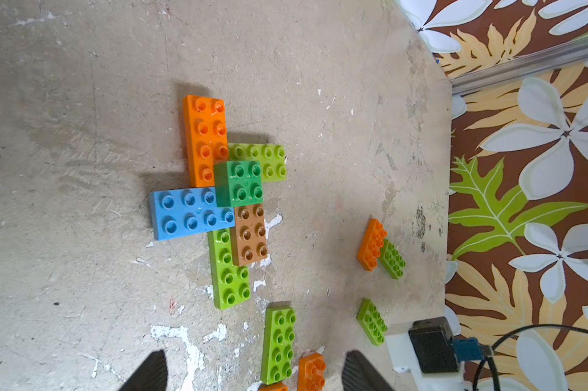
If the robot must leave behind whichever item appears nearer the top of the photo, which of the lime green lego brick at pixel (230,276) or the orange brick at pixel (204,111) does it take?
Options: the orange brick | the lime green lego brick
the lime green lego brick

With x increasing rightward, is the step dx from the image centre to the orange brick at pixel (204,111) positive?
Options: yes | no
no

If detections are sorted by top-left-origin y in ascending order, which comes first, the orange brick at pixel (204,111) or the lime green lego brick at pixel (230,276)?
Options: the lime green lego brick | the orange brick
the orange brick

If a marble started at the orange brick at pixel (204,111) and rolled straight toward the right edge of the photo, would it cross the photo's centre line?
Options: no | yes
yes

